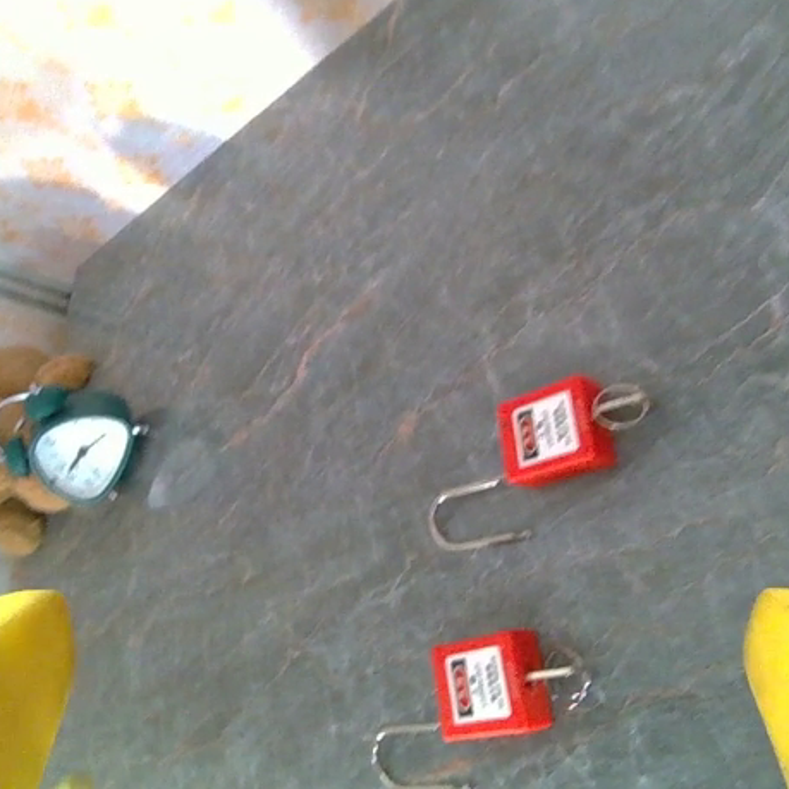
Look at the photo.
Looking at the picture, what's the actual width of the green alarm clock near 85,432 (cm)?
I'd put it at 8.2 cm.
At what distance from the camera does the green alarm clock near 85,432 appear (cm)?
Maybe 55.5 cm.
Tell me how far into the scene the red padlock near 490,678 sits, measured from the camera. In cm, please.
The depth is 28.1 cm.
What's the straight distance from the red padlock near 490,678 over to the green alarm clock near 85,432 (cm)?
Just about 41.6 cm.
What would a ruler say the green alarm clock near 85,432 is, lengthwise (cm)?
Roughly 12.5 cm at its longest.
